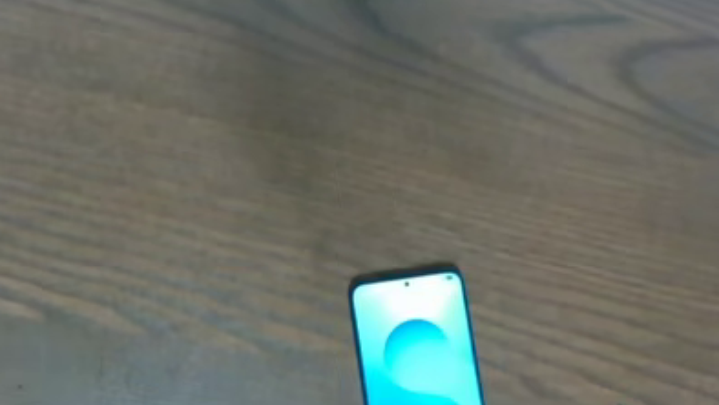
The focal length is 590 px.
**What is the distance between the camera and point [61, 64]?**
372 mm, roughly.

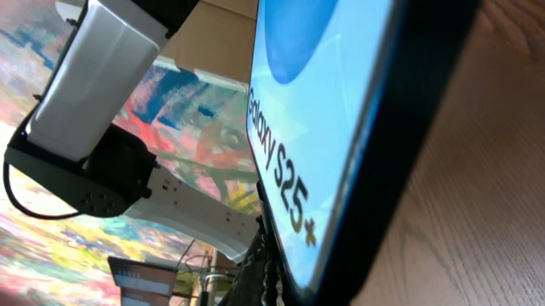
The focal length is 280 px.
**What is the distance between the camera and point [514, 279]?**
237 mm, roughly.

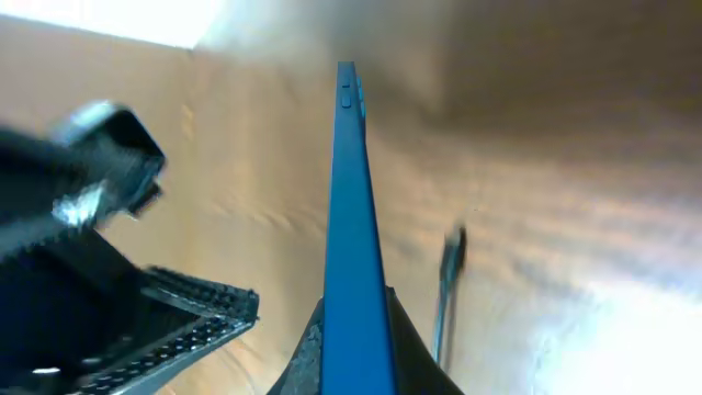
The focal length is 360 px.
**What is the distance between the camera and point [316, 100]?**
316 mm, roughly.

